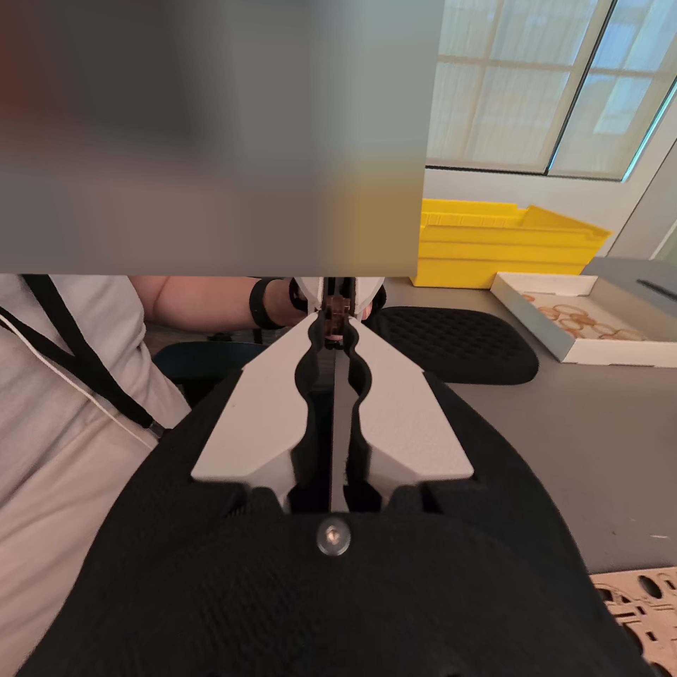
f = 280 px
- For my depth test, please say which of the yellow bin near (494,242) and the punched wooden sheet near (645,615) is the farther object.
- Looks like the yellow bin.
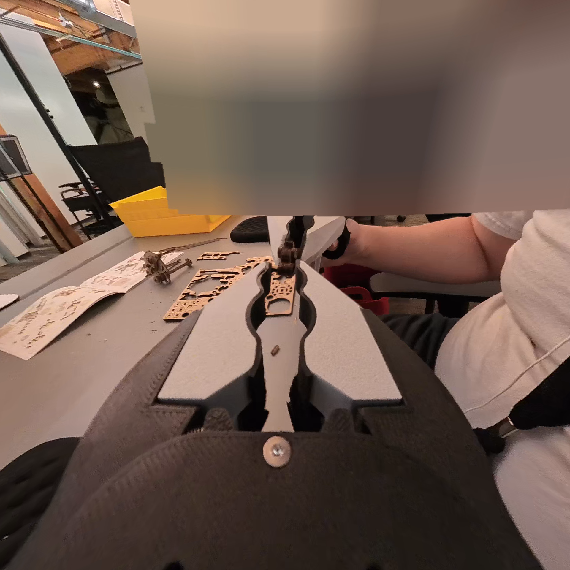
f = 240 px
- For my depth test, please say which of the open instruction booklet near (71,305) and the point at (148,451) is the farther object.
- Looks like the open instruction booklet near (71,305).
